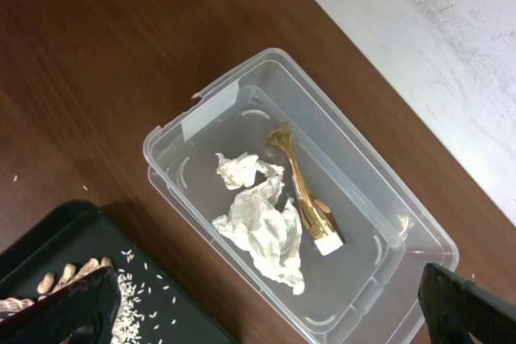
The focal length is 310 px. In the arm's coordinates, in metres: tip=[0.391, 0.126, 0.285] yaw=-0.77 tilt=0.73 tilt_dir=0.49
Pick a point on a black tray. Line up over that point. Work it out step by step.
Black tray: at (75, 235)
Spot straight below the gripper: (206, 254)
Offset right in the picture ≈ -0.142 m
Offset up in the picture ≈ 0.020 m
Picture right, in the arm's axes = (cos(yaw), sin(yaw)) = (cos(-0.77), sin(-0.77)) = (0.718, -0.696)
Picture up, in the arm's axes = (-sin(yaw), cos(yaw)) = (0.696, 0.718)
Move = offset right × picture right + offset up × picture up = -0.142 × (0.718, -0.696) + 0.020 × (0.696, 0.718) = (-0.088, 0.113) m
Target = tip + move = (0.391, 0.126) + (-0.088, 0.113) = (0.303, 0.239) m
Length of the move = √((-0.088)² + 0.113²) = 0.143 m
Already lined up (within 0.02 m)? 0.143 ≥ 0.02, so no
